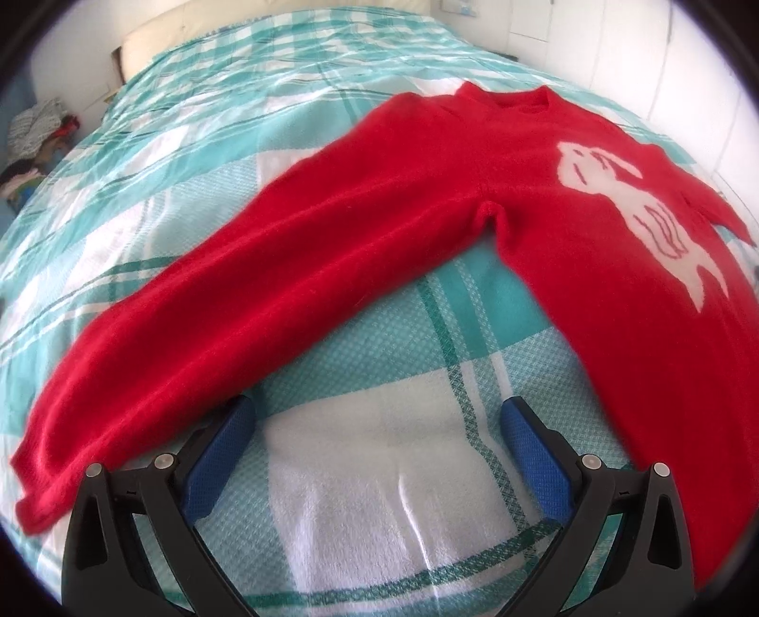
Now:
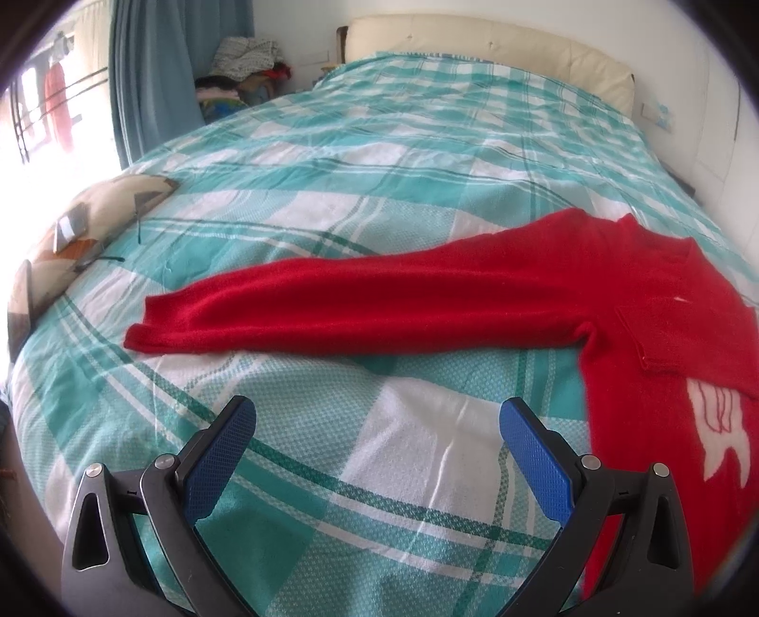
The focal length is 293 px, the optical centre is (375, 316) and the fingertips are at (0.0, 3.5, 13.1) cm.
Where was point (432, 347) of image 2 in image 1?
[300, 343]
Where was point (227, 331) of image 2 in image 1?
[78, 460]
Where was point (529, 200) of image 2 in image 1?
[342, 106]
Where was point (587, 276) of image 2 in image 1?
[450, 153]
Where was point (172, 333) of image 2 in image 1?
[44, 493]
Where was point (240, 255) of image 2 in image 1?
[50, 352]
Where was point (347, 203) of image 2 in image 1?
[133, 218]
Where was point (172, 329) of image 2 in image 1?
[42, 488]
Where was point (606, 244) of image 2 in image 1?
[455, 115]
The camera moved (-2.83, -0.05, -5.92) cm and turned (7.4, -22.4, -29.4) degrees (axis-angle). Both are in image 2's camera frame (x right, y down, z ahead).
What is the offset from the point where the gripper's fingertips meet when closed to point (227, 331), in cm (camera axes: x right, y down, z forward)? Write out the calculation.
Match in image 1: (78, 460)
Lens distortion: too large to triangulate
Depth by eye ≈ 16.4 cm
Right of the camera ≈ -9.1 cm
Down from the camera ≈ 0.9 cm
Offset = (right, down, depth) − fingertips = (-9.1, 0.9, 16.4) − (0.0, 3.5, 13.1) = (-9.1, -2.6, 3.3) cm
Is that point where the fingertips would close? no
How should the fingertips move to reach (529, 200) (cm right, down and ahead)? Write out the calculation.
Match in image 1: (342, 106)
Lens distortion: too large to triangulate
Depth by eye ≈ 25.7 cm
Right of the camera ≈ 16.0 cm
Down from the camera ≈ -12.0 cm
Offset = (right, down, depth) − fingertips = (16.0, -12.0, 25.7) − (0.0, 3.5, 13.1) = (16.0, -15.5, 12.6) cm
Is that point where the fingertips would close? no
